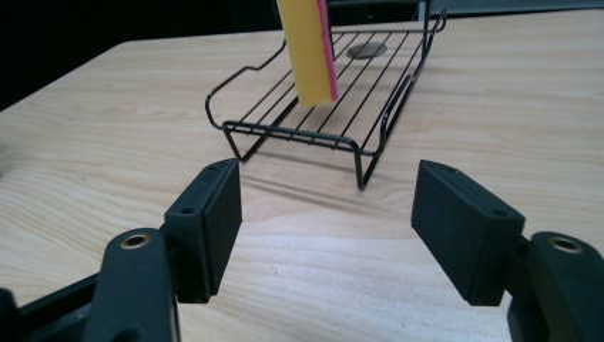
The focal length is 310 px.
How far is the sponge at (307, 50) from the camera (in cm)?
20.9
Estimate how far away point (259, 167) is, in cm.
25.8
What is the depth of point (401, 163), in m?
0.228
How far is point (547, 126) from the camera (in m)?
0.225
